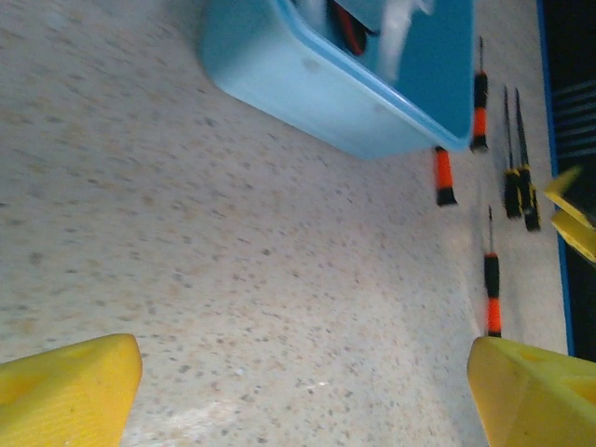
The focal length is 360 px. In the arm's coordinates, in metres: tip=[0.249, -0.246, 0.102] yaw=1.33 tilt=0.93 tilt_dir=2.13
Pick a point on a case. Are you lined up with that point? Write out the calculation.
Case: pixel (307, 88)
Where the gripper would land, going straight down: (164, 321)
Error right in the image ≈ 0.044 m
Error up in the image ≈ 0.106 m
Image right, in the arm's axes = (cos(yaw), sin(yaw)) = (cos(1.33), sin(1.33)) = (0.238, 0.971)
Image up, in the arm's axes = (-sin(yaw), cos(yaw)) = (-0.971, 0.238)
Move = error right · image right + error up · image up = 0.044 · (0.238, 0.971) + 0.106 · (-0.971, 0.238) = (-0.092, 0.068) m
Goal = tip + move = (0.249, -0.246) + (-0.092, 0.068) = (0.157, -0.178) m
Distance to move = √((-0.092)² + 0.068²) = 0.114 m
Lined up (within 0.02 m)? 0.114 ≥ 0.02, so no
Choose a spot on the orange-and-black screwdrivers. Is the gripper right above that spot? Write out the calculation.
Orange-and-black screwdrivers: pixel (491, 293)
Where the gripper would land, going straight down: (164, 321)
Error right in the image ≈ 0.326 m
Error up in the image ≈ 0.001 m
Image right, in the arm's axes = (cos(yaw), sin(yaw)) = (cos(1.33), sin(1.33)) = (0.238, 0.971)
Image up, in the arm's axes = (-sin(yaw), cos(yaw)) = (-0.971, 0.238)
Move = error right · image right + error up · image up = 0.326 · (0.238, 0.971) + 0.001 · (-0.971, 0.238) = (0.077, 0.317) m
Goal = tip + move = (0.249, -0.246) + (0.077, 0.317) = (0.326, 0.071) m
Distance to move = √(0.077² + 0.317²) = 0.326 m
Lined up (within 0.02 m)? 0.326 ≥ 0.02, so no
